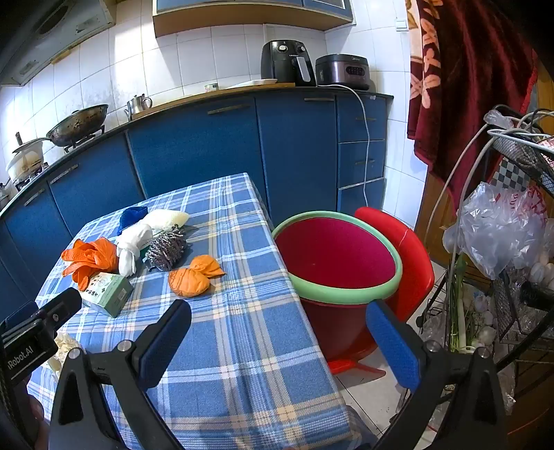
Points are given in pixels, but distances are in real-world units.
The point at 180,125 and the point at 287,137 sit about 16 inches from each other.
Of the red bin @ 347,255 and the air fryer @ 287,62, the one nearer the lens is the red bin.
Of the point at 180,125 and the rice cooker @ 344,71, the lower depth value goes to the point at 180,125.
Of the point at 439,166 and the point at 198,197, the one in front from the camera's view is the point at 198,197.
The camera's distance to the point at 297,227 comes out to 17 inches.
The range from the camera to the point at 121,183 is 23 inches.
